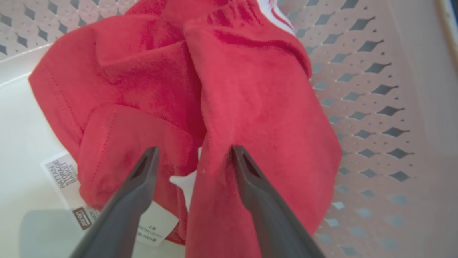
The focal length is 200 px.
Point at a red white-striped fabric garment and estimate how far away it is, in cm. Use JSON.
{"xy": [258, 100], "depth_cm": 10.7}
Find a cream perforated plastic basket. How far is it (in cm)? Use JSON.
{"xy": [366, 120], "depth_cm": 11.2}
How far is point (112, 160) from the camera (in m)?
0.13
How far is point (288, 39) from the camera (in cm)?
10.9
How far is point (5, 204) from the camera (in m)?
0.13
